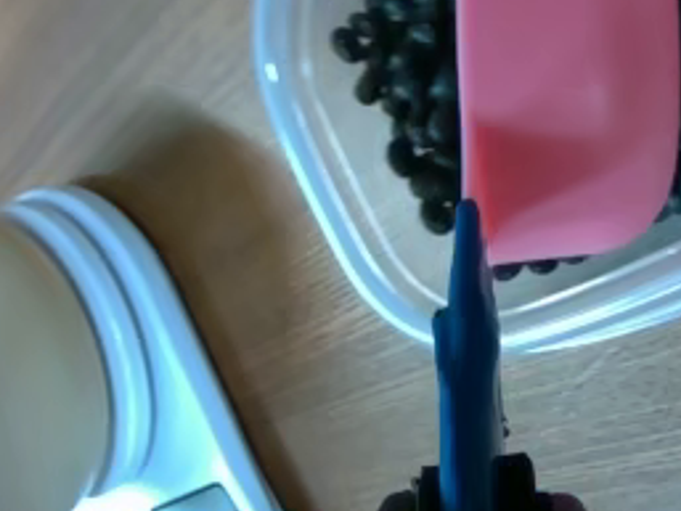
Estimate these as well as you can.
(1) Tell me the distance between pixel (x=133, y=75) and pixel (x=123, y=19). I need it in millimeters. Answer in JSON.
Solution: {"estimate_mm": 24}
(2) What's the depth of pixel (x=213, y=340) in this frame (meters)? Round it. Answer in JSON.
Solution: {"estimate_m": 0.39}
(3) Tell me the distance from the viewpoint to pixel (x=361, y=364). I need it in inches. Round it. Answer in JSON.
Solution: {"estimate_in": 13}
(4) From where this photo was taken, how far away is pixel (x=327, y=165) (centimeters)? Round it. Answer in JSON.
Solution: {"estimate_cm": 22}
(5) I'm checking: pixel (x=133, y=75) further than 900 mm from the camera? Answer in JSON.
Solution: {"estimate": false}
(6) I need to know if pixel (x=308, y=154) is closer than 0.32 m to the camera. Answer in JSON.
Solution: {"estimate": true}
